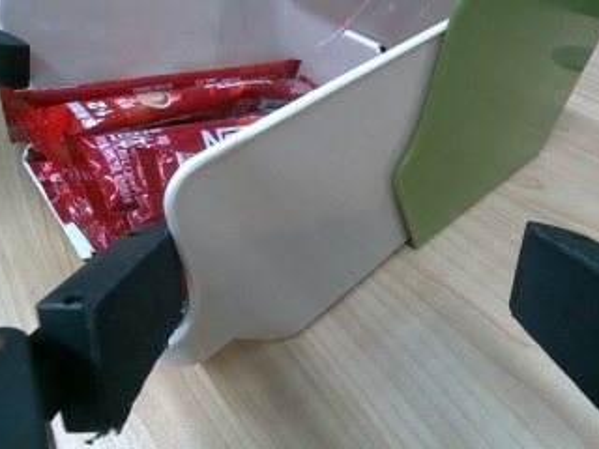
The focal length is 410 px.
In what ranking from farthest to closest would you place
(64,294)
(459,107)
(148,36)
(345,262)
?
(148,36) > (345,262) > (459,107) > (64,294)

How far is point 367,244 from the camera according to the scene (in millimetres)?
168

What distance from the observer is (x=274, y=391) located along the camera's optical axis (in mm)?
162

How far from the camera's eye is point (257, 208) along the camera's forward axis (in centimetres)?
9.3

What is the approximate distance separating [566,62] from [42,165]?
0.786ft

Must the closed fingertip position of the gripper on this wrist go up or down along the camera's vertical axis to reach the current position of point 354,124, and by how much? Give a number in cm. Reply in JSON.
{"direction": "up", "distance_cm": 3.1}

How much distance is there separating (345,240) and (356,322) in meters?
0.05

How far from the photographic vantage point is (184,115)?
185 millimetres

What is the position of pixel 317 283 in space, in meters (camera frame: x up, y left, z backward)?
(-0.023, -0.007, -0.158)

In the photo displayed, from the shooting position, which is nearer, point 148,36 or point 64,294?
point 64,294

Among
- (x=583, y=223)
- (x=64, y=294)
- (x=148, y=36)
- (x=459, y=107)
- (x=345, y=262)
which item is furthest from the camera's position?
(x=583, y=223)

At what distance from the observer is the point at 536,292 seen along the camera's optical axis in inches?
3.43

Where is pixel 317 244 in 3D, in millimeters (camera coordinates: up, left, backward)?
(-7, -6, -140)

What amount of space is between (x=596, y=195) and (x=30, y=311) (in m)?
0.30

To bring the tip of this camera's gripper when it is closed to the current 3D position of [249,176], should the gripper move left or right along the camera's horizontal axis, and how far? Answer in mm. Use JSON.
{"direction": "left", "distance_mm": 21}

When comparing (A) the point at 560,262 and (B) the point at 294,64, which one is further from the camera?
(B) the point at 294,64

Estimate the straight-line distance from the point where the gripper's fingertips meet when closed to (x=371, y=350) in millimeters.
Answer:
78

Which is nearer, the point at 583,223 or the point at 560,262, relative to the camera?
the point at 560,262

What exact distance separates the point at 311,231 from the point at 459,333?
0.303 ft

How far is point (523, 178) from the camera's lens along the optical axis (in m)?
0.24

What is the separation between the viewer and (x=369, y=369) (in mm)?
166

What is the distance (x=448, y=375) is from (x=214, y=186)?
132 millimetres

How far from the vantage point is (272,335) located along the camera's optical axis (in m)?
0.16

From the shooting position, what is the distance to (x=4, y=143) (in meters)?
0.28

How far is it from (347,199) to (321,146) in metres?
0.04

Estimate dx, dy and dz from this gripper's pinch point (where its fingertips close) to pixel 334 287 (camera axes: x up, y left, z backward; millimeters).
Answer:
(-20, -4, -59)

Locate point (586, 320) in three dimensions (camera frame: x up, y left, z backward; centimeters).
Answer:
(-1.8, -5.3, -7.4)
